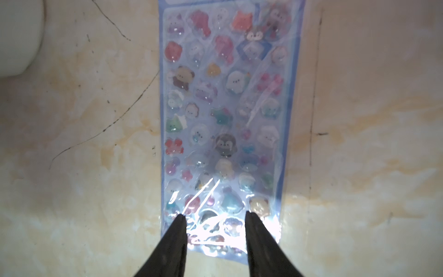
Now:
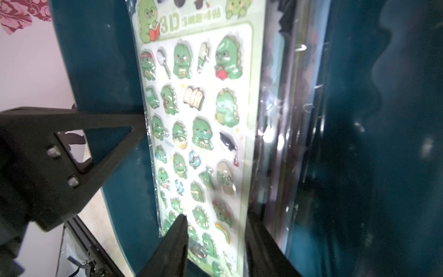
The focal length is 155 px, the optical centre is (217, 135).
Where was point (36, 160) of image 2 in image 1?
moved
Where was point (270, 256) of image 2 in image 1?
on the gripper
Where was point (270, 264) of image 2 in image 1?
on the gripper
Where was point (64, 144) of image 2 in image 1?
out of view
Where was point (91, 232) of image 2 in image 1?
out of view
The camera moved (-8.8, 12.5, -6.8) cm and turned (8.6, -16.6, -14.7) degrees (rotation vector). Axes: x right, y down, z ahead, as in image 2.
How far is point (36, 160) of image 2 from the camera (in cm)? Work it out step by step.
In image 1: it moved, so can't triangulate
Depth ≈ 8.5 cm
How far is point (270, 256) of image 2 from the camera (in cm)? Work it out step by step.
In image 1: it moves with the camera, so can't triangulate
Depth ≈ 6.2 cm
